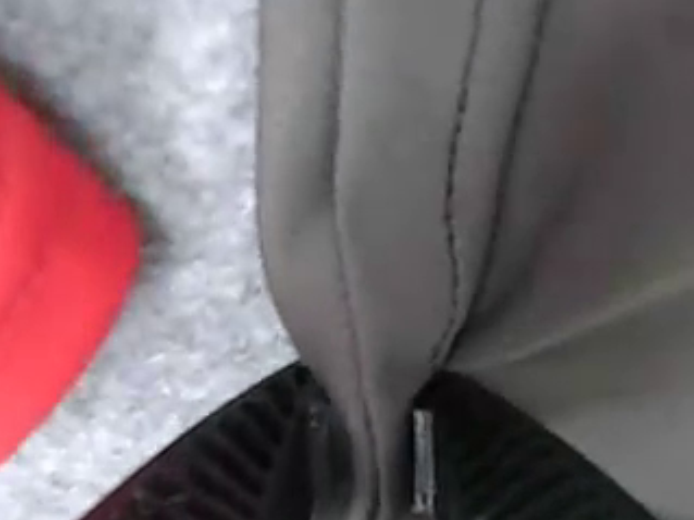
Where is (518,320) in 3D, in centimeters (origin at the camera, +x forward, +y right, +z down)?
(12.5, 2.2, 0.8)

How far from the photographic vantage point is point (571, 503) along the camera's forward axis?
0.096m

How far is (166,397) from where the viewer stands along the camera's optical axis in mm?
132

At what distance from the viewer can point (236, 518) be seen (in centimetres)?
9.8

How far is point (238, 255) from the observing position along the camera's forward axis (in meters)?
0.120

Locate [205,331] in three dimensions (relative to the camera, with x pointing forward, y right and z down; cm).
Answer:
(12.6, -1.8, 0.9)

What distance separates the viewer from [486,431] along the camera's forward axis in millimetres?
110

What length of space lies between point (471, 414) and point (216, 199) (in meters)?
0.039

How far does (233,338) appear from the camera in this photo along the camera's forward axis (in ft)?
0.416

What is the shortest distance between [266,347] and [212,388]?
1.0 cm

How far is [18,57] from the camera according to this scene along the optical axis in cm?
10.6

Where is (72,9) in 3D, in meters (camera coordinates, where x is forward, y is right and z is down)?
(0.103, -0.028, -0.026)

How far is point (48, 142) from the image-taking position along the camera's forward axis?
10.6 centimetres

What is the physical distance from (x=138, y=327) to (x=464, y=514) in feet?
0.164

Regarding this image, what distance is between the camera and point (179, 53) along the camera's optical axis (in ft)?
0.346
